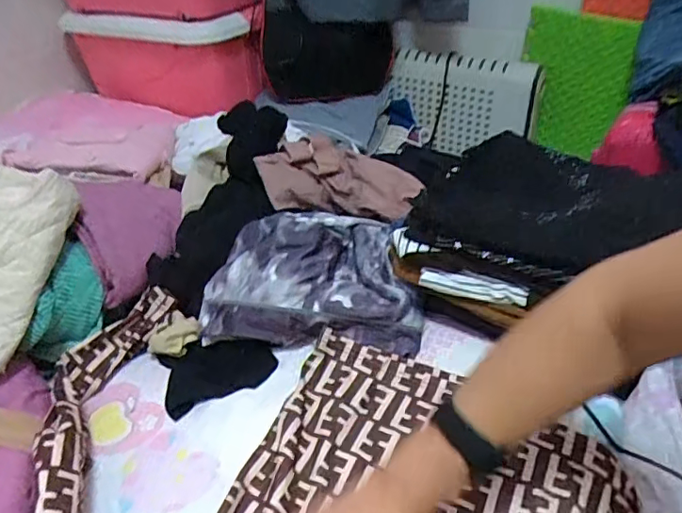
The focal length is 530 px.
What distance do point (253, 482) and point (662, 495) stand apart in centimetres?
47.0

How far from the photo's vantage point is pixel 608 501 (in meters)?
0.516

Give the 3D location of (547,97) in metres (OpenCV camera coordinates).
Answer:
(0.476, -0.365, 1.228)

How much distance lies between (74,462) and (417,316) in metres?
0.400

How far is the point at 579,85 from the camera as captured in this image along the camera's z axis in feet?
4.019

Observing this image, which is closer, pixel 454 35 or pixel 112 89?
pixel 454 35

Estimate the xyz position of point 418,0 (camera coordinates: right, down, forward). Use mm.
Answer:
(166, -547, 1143)

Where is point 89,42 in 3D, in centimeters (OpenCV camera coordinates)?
(-71.4, -60.4, 151.3)

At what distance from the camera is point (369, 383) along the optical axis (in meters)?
0.626

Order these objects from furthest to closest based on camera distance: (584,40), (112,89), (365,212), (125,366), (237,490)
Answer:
(112,89) → (584,40) → (365,212) → (125,366) → (237,490)

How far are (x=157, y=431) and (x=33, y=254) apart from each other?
0.247 m

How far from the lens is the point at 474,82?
1283mm

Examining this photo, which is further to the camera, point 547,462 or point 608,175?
point 608,175

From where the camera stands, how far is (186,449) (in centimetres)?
59.0

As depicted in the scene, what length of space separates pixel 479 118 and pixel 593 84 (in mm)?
272

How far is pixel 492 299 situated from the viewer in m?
0.623

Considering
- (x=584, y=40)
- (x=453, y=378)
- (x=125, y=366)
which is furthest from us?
(x=584, y=40)

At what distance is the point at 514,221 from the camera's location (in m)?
0.656

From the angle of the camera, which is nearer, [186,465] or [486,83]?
[186,465]

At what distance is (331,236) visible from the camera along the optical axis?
752 mm

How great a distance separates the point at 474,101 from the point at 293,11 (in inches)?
19.68

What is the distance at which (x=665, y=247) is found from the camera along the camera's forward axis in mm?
352

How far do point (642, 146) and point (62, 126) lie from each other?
1.296 meters
